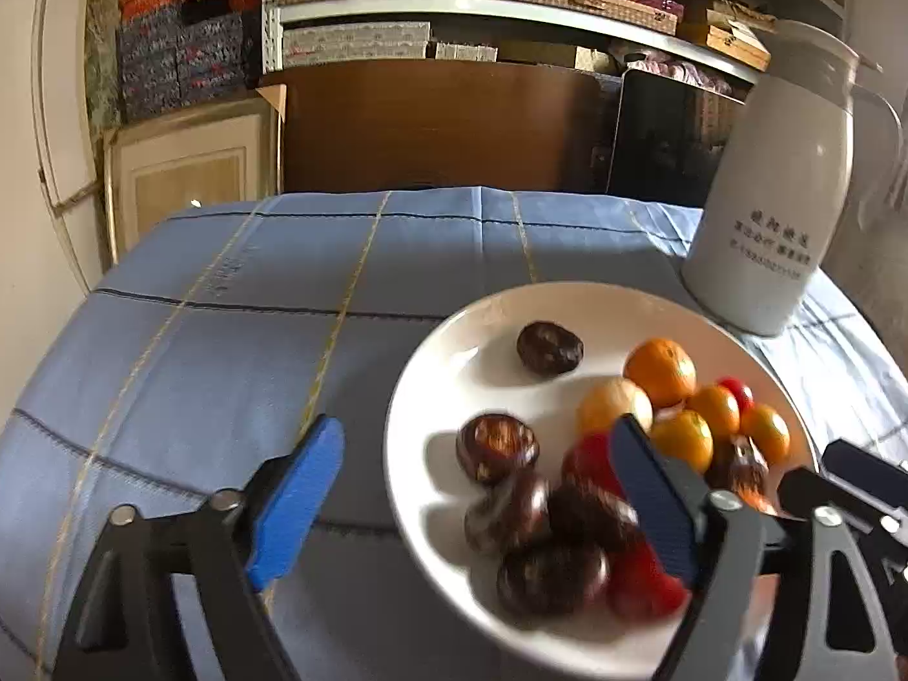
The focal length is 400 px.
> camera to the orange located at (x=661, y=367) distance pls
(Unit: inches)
8.4
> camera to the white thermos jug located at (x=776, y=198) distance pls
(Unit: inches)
10.0
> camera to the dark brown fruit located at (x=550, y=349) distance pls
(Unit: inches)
9.6
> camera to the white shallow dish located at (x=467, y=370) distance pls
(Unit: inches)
9.5
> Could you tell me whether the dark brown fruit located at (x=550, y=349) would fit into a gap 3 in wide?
Yep.
